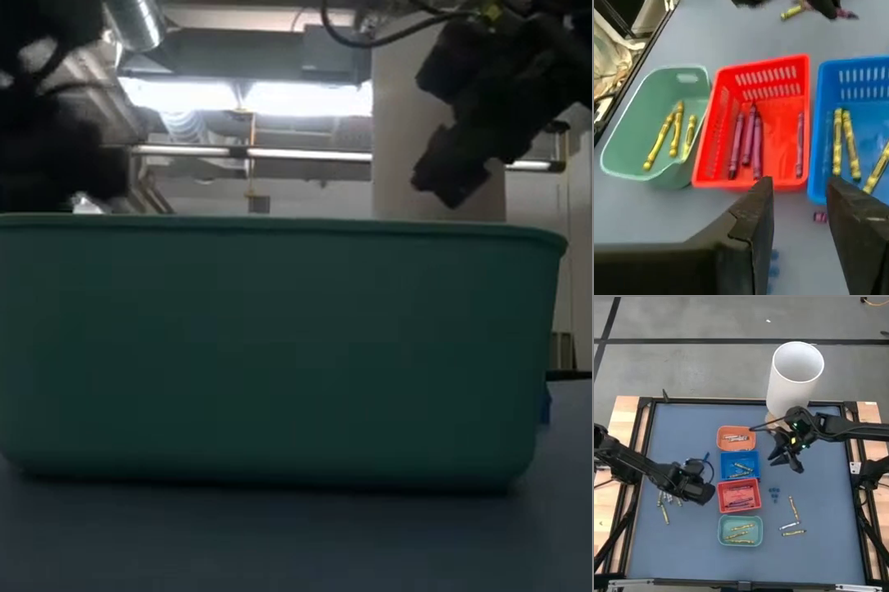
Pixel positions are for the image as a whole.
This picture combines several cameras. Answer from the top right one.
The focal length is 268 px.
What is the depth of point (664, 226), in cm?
30.6
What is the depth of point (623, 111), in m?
0.431
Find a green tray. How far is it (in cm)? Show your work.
Position in the image: (652, 130)
Opposite edges: (642, 180), (669, 67)
Span in pixels = √((669 - 642)² + (180 - 67)²) = 116 px
Physical span ≈ 15.2 cm
Distance = focal length · physical span / span in pixels = 268 · 15.2 / 116 = 35.1 cm
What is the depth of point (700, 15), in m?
0.502
